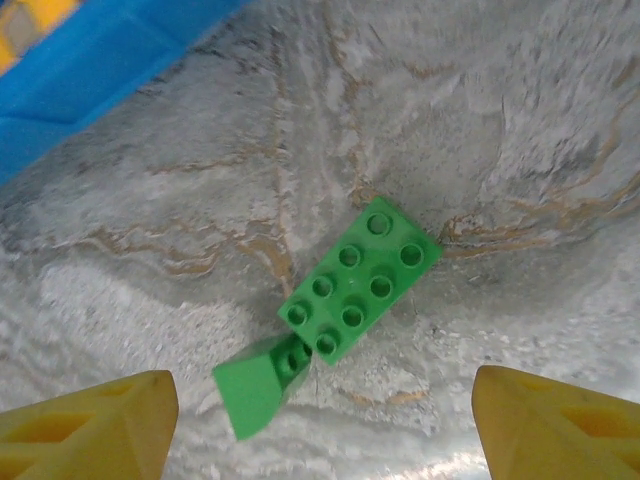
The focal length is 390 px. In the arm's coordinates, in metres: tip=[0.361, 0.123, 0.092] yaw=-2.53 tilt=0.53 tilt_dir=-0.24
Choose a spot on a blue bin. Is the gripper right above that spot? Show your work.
Blue bin: pixel (114, 44)
Spot straight below the gripper: (390, 314)
Offset right in the image ≈ -0.089 m
Offset up in the image ≈ 0.106 m
Image right, in the arm's axes = (cos(yaw), sin(yaw)) = (cos(-2.53), sin(-2.53)) = (-0.819, -0.574)
Image up, in the arm's axes = (-sin(yaw), cos(yaw)) = (0.574, -0.819)
Move = offset right × image right + offset up × image up = -0.089 × (-0.819, -0.574) + 0.106 × (0.574, -0.819) = (0.134, -0.036) m
Goal = tip + move = (0.361, 0.123) + (0.134, -0.036) = (0.495, 0.087) m
Distance to move = √(0.134² + (-0.036)²) = 0.139 m
Lined up (within 0.02 m)? 0.139 ≥ 0.02, so no
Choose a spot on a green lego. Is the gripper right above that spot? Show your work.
Green lego: pixel (383, 254)
Spot straight below the gripper: (390, 314)
Offset right in the image ≈ 0.002 m
Offset up in the image ≈ 0.027 m
Image right, in the arm's axes = (cos(yaw), sin(yaw)) = (cos(-2.53), sin(-2.53)) = (-0.819, -0.574)
Image up, in the arm's axes = (-sin(yaw), cos(yaw)) = (0.574, -0.819)
Move = offset right × image right + offset up × image up = 0.002 × (-0.819, -0.574) + 0.027 × (0.574, -0.819) = (0.014, -0.023) m
Goal = tip + move = (0.361, 0.123) + (0.014, -0.023) = (0.375, 0.100) m
Distance to move = √(0.014² + (-0.023)²) = 0.027 m
Lined up (within 0.02 m)? 0.027 ≥ 0.02, so no
